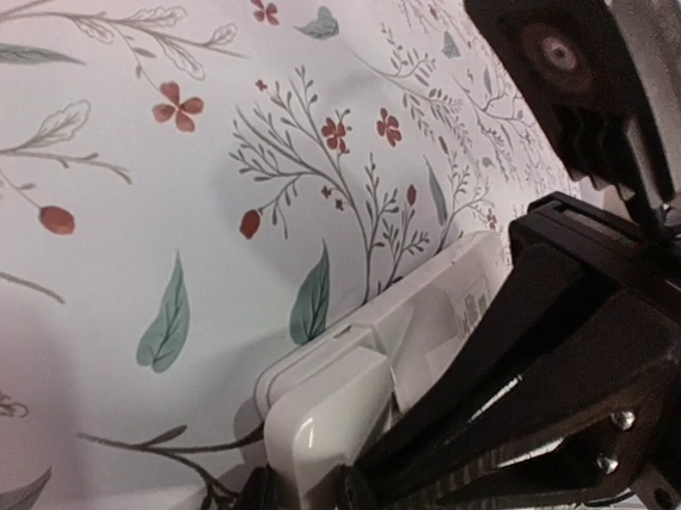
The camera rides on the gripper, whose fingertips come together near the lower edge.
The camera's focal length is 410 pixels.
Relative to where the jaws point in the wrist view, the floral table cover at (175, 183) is 6.8 centimetres up.
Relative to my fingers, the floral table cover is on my left.
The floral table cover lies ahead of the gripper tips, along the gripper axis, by 3.1 centimetres.
